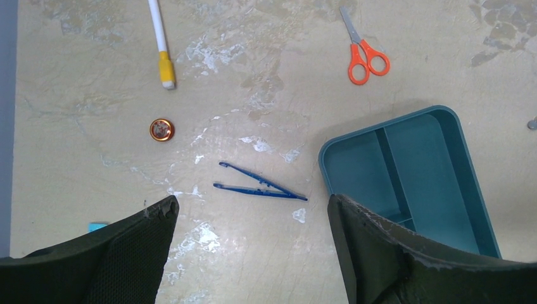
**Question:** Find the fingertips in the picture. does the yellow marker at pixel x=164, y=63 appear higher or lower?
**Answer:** In the picture, the yellow marker at pixel x=164, y=63 appears higher than the fingertips.

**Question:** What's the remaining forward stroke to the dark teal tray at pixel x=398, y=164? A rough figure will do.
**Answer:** That'd be 5 inches.

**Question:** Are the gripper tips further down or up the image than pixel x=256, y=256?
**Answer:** The gripper tips are further up in the image.

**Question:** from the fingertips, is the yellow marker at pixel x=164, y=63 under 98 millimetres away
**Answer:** no

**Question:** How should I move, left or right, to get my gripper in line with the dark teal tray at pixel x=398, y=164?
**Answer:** Right.

